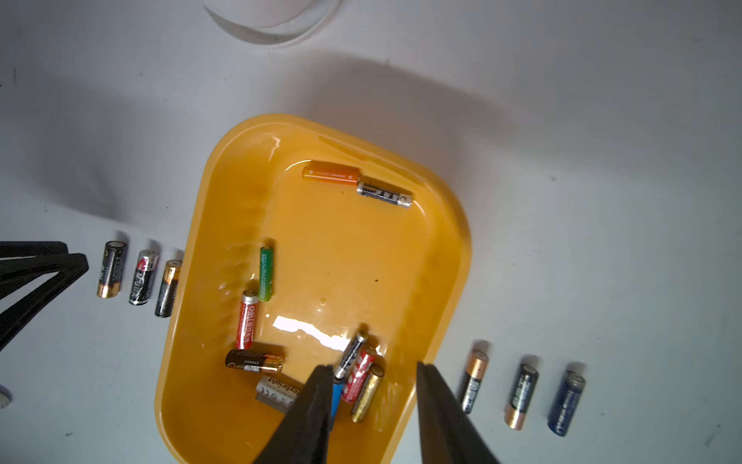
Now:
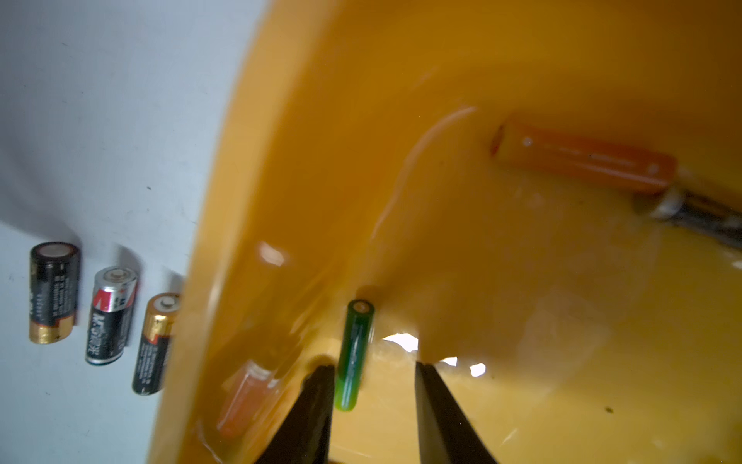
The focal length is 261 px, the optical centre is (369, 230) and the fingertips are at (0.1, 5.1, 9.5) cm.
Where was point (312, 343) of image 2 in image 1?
[245, 272]
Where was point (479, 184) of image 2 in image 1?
[307, 189]
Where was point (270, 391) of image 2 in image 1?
[228, 300]
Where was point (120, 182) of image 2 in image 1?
[153, 207]
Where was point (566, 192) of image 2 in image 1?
[338, 188]
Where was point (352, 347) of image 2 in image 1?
[263, 262]
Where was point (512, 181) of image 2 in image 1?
[316, 187]
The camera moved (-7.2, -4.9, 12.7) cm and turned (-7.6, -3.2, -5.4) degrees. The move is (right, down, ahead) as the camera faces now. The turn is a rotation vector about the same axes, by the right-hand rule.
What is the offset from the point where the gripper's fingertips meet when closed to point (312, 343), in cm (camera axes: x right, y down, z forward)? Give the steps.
Match in image 1: (245, 272)
Lens distortion: small
Without the rotation = (245, 272) rotated by (7.6, 3.2, 5.4) degrees = (262, 226)
Shift in y = 226 - 343 = -117 px
Pixels from centre = 226 - 230 = -4 px
Depth = (focal length * move down - pixels from centre * move ahead) / shift = (261 * (-4.9) - (-4) * 12.7) / (-117) = (-1278.9 - (-50.8)) / (-117) = -1228.1 / (-117) = 10.5 cm
Right of the camera: about -2.3 cm
Down from the camera: about 4.3 cm
From the fingertips = (right, down, depth) - fingertips = (-2.3, 4.3, 10.5) - (0.1, 5.1, 9.5) = (-2.4, -0.8, 1.0) cm
Is that point where the fingertips would close? maybe
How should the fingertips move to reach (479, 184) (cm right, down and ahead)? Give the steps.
Match in image 1: (307, 189)
Lens distortion: small
Without the rotation = (307, 189) rotated by (7.6, 3.2, 5.4) degrees = (326, 148)
Shift in x = 326 - 479 = -153 px
Pixels from centre = 326 - 369 = -43 px
Depth = (focal length * move right - pixels from centre * move ahead) / shift = (261 * (-7.2) - (-43) * 12.7) / (-153) = (-1879.2 - (-546.1)) / (-153) = -1333.1 / (-153) = 8.7 cm
Right of the camera = (x - centre x) * depth / focal length = (479 - 369) * 8.7 / 261 = 3.7 cm
Down from the camera = (y - centre y) * depth / focal length = (184 - 230) * 8.7 / 261 = -1.5 cm
From the fingertips = (right, down, depth) - fingertips = (3.7, -1.5, 8.7) - (0.1, 5.1, 9.5) = (3.6, -6.6, -0.8) cm
Is that point where the fingertips would close? no
